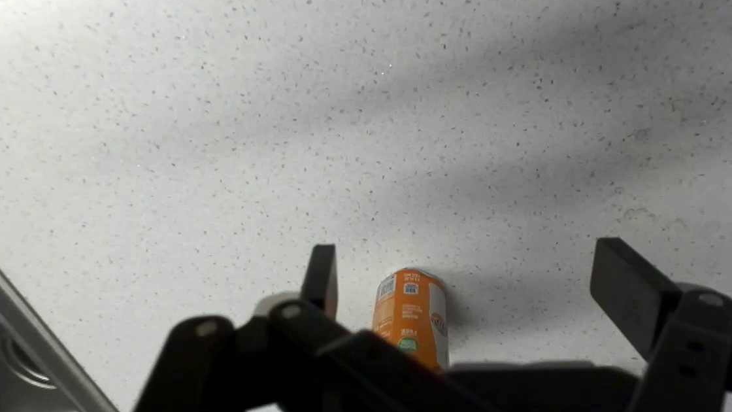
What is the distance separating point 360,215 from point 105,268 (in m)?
0.231

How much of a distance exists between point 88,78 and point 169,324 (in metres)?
0.223

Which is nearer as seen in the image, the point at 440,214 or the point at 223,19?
the point at 223,19

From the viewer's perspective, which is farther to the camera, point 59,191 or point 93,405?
point 93,405

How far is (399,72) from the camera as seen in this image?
12.41 inches

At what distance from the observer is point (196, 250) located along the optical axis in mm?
399

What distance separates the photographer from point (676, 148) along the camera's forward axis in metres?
0.319

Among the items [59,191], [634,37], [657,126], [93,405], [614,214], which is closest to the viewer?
[634,37]

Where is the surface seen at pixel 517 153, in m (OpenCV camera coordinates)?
(0.107, -0.037, 0.332)

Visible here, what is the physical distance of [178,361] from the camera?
0.315 feet

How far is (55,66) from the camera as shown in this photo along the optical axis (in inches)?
13.33

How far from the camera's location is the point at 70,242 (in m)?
0.409

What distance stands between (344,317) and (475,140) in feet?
0.629

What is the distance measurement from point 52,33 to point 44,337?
0.296 m

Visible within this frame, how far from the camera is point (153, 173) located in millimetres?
370

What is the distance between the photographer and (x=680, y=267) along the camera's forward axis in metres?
0.360

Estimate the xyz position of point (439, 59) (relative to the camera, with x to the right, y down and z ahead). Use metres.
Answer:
(0.048, -0.095, 0.309)

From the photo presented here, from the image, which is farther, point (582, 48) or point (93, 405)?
point (93, 405)

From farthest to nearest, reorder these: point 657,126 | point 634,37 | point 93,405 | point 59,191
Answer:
point 93,405
point 59,191
point 657,126
point 634,37

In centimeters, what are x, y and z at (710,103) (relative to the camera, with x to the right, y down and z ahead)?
(22.3, -6.6, 30.3)

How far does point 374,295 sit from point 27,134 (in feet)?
0.970

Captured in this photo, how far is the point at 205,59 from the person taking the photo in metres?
0.325

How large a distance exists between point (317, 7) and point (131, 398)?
16.95 inches
